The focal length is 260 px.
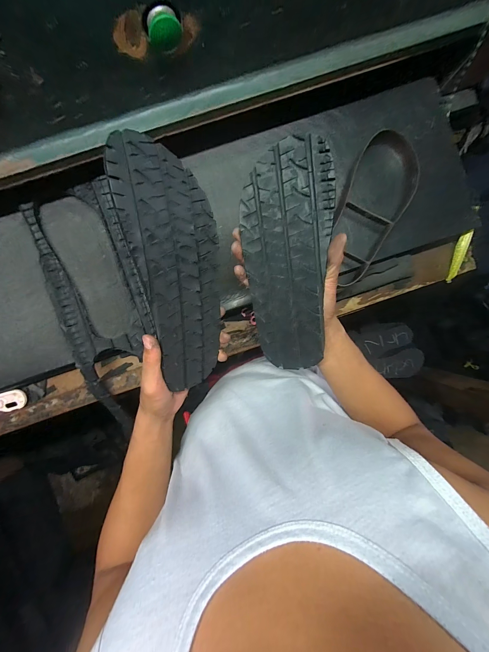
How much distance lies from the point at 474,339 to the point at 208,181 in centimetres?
145.9

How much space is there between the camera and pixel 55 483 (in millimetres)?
1414

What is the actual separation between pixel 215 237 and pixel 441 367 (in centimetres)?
164.1

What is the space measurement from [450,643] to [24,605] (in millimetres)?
1919

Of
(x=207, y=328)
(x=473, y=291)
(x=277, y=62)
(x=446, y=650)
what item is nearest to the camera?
(x=446, y=650)

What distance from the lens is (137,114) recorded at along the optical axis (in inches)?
14.63

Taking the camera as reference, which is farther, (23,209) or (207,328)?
(23,209)

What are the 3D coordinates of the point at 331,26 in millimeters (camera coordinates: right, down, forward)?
(116, -398, 349)

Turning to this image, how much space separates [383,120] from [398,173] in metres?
0.101

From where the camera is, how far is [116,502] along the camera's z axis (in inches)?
13.88

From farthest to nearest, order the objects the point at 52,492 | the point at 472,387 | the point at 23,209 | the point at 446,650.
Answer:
1. the point at 52,492
2. the point at 472,387
3. the point at 23,209
4. the point at 446,650

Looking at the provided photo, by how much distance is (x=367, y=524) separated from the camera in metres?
0.176

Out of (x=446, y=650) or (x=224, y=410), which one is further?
(x=224, y=410)

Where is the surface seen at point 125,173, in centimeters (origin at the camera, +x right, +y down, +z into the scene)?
(-10.9, -14.0, 24.1)

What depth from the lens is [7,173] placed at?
38.9 centimetres

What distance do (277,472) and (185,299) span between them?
0.659 ft

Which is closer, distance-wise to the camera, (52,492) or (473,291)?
(473,291)

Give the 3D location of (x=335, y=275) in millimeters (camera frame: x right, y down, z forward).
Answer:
(108, -60, 314)

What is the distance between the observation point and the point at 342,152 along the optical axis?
0.492 m

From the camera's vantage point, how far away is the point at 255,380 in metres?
0.450

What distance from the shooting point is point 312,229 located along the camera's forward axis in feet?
0.994

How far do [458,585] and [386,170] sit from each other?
0.555 meters

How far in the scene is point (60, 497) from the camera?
1.429 m
